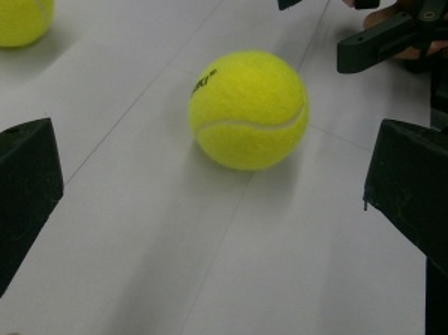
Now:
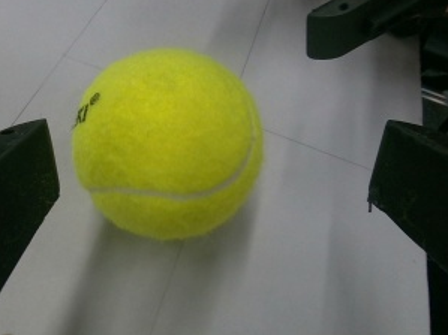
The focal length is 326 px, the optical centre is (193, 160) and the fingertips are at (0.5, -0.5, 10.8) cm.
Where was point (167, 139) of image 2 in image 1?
[257, 91]
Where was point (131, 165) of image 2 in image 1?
[234, 105]
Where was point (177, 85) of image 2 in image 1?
[263, 66]
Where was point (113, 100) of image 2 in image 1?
[226, 72]
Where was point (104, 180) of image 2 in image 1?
[216, 115]
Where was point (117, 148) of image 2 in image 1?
[228, 96]
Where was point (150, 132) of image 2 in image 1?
[247, 87]
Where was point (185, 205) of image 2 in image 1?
[262, 133]
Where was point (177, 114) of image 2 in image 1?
[263, 79]
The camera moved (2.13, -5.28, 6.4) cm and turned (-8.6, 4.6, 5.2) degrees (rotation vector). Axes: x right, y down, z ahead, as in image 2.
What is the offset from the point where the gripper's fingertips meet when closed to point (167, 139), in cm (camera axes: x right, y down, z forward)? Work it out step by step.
Match in image 1: (257, 91)
Lens distortion: small
Without the rotation = (257, 91) rotated by (8.6, -4.6, -5.2) degrees = (223, 34)
Parallax in y = 34 - 139 = -105 px
Pixels from centre = 34 - 160 = -126 px
Depth = (focal length × move down - pixels from centre × move ahead) / parallax = (326 × (-5.28) - (-126) × 6.4) / (-105) = (-1721.28 - (-806.4)) / (-105) = -914.88 / (-105) = 8.7 cm
Right of the camera = (x - centre x) × depth / focal length = (167 - 193) × 8.7 / 326 = -0.7 cm
Down from the camera = (y - centre y) × depth / focal length = (139 - 160) × 8.7 / 326 = -0.6 cm
From the fingertips = (right, down, depth) - fingertips = (-0.7, -0.6, 8.7) - (0.5, -0.5, 10.8) = (-1.2, -0.1, -2.1) cm
Between the fingers? yes
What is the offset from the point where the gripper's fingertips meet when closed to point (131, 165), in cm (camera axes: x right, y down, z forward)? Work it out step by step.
Match in image 1: (234, 105)
Lens distortion: small
Without the rotation = (234, 105) rotated by (8.6, -4.6, -5.2) degrees = (201, 51)
Parallax in y = 51 - 165 = -114 px
Pixels from centre = 51 - 160 = -109 px
Depth = (focal length × move down - pixels from centre × move ahead) / parallax = (326 × (-5.28) - (-109) × 6.4) / (-114) = (-1721.28 - (-697.6)) / (-114) = -1023.68 / (-114) = 9.0 cm
Right of the camera = (x - centre x) × depth / focal length = (131 - 193) × 9.0 / 326 = -1.7 cm
Down from the camera = (y - centre y) × depth / focal length = (165 - 160) × 9.0 / 326 = 0.1 cm
From the fingertips = (right, down, depth) - fingertips = (-1.7, 0.1, 9.0) - (0.5, -0.5, 10.8) = (-2.2, 0.6, -1.8) cm
Between the fingers? maybe
